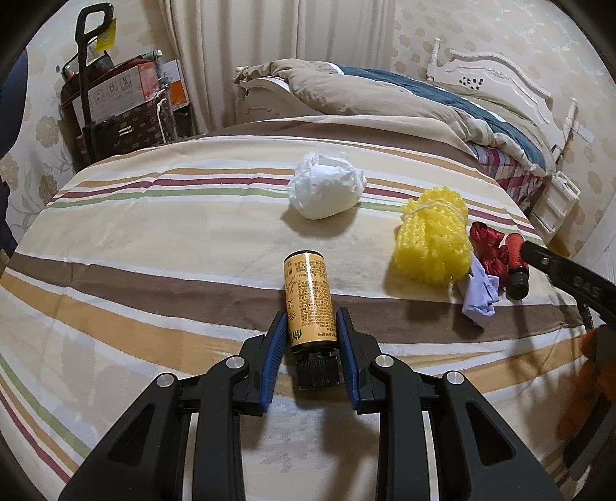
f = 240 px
1. camera to the white crumpled bag distance pls
Give it in inches. No need to be exact.
Around 6 in.
2. What's the grasp width for the white crumpled bag, in inches? No need to be exact.
Around 2 in.
